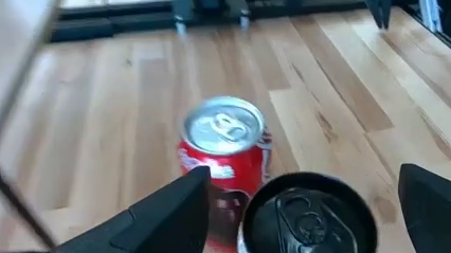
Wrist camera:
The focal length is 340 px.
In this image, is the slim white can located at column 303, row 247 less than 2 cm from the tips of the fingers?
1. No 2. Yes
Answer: 1
